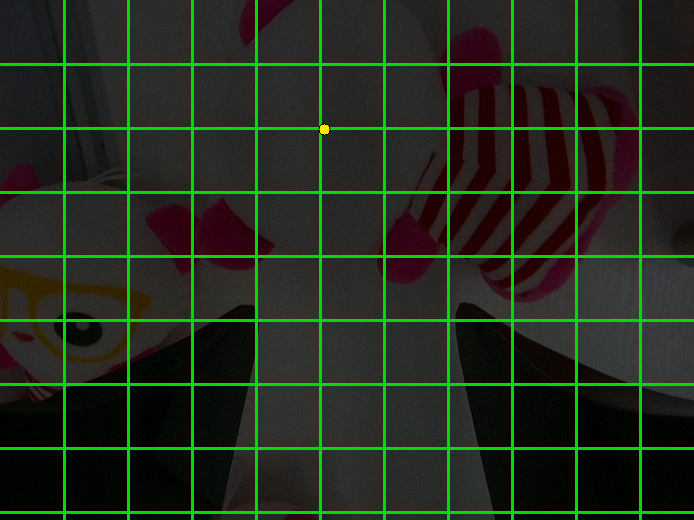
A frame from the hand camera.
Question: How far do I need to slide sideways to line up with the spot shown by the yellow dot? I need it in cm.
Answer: Close to 1.3cm to the left.

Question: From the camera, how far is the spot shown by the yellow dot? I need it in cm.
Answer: Depth: 16.8cm.

